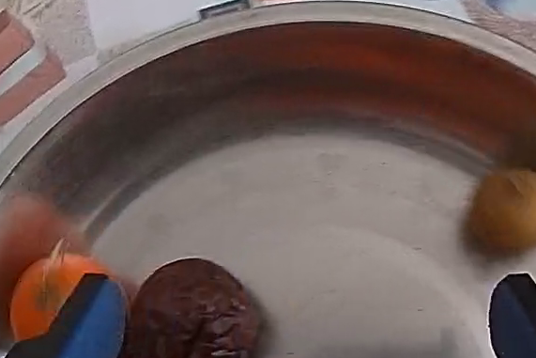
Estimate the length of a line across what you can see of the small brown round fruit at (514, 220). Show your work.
True size: about 2.4 cm
Endpoints: (514, 168), (514, 253)
Size in the image = 253 - 168 = 85 px
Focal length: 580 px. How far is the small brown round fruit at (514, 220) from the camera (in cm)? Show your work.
Distance from the camera = focal length * true size / size in the image = 580 * 2.4 / 85 = 16.4 cm
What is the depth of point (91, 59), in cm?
20.3
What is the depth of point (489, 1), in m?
0.194
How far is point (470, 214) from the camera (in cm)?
16.4
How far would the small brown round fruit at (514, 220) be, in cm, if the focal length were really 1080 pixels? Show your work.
Distance from the camera = focal length * true size / size in the image = 1080 * 2.4 / 85 = 30.5 cm
